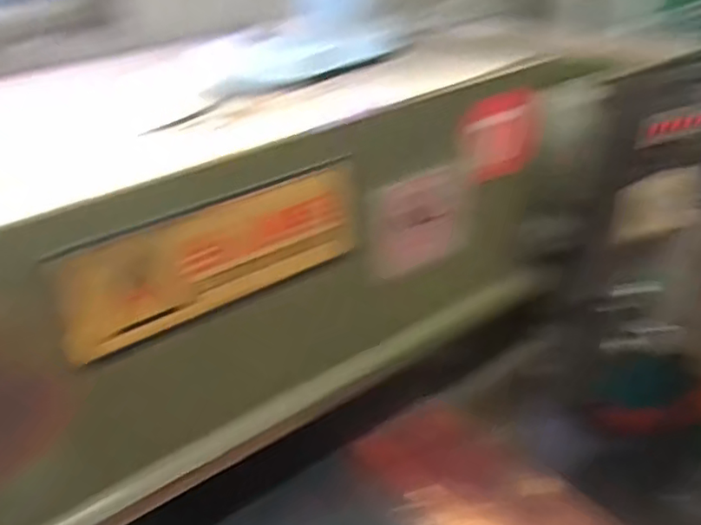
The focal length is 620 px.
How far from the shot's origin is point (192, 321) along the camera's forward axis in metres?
0.554

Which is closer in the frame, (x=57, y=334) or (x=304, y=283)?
(x=57, y=334)

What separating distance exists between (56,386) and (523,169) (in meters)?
0.552

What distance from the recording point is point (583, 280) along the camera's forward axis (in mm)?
873

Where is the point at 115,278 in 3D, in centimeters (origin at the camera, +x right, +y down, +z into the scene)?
(-19.0, 1.3, 48.8)

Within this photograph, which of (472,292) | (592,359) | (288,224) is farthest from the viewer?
(592,359)

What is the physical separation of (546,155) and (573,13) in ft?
6.867

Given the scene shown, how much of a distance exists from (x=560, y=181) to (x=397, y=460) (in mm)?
386

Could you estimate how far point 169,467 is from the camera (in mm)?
576

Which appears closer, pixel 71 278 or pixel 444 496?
pixel 71 278

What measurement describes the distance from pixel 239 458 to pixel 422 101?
407 mm

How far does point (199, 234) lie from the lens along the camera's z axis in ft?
1.679

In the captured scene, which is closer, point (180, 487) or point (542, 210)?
point (180, 487)

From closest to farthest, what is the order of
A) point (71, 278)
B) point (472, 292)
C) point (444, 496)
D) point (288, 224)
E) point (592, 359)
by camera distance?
point (71, 278)
point (288, 224)
point (444, 496)
point (472, 292)
point (592, 359)

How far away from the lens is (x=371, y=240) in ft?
2.154

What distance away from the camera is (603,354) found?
1005 millimetres

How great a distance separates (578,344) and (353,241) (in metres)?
0.512

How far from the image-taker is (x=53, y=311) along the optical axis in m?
0.466

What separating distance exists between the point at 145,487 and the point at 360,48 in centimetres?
58.1

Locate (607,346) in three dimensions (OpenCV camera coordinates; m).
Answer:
(0.405, 0.133, 1.003)

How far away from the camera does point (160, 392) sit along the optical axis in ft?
1.836

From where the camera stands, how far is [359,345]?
2.275 feet

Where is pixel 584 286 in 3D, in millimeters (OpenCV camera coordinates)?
(324, 33, 881)
